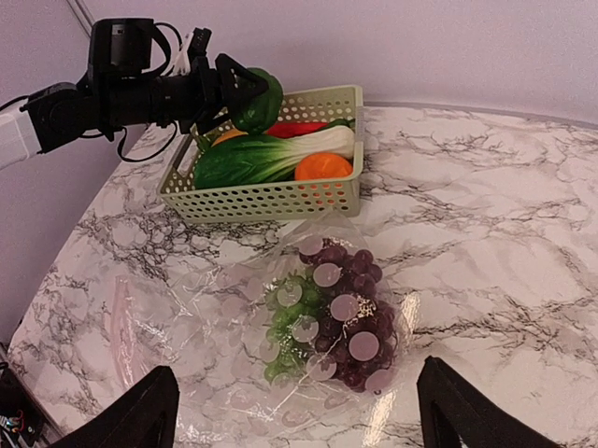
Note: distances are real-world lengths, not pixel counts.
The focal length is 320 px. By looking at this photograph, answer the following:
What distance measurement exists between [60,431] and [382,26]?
32.83 inches

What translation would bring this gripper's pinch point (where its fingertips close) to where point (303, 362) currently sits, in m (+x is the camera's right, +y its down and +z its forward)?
(0.008, 0.075, 0.177)

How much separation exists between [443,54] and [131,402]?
58.8cm

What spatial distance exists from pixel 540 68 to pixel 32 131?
2.331ft

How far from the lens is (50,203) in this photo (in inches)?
24.75

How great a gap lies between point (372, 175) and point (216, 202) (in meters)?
0.23

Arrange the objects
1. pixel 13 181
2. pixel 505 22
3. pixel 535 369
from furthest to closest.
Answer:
pixel 13 181, pixel 505 22, pixel 535 369

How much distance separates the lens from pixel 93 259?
1.742ft

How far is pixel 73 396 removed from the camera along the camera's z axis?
1.199ft

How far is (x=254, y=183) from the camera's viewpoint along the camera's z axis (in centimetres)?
43.3

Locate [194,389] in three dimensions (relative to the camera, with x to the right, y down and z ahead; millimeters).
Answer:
(-116, 200, 337)

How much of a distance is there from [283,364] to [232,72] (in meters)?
0.33

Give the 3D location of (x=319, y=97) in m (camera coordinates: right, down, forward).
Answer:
(0.044, -0.201, 0.494)

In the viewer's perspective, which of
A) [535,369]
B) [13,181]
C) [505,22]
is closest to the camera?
[535,369]

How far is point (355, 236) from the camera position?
38.0cm

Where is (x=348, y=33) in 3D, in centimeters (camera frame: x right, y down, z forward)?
(9.9, -32.8, 48.9)

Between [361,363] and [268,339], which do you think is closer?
[361,363]

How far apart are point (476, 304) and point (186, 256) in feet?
1.30

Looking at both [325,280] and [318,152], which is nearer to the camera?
[325,280]

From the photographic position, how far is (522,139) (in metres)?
0.41

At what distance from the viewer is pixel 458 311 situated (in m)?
0.31

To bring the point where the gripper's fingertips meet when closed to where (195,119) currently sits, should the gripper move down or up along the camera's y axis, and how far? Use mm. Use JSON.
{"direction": "up", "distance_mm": 175}

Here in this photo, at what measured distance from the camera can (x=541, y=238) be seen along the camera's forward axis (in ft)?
1.04

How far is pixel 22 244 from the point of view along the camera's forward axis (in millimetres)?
564

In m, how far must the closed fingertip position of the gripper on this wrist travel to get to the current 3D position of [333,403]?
0.24

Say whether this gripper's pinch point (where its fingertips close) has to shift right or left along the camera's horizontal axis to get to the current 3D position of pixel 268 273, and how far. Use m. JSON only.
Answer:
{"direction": "left", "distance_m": 0.032}

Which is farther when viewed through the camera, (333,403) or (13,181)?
(13,181)
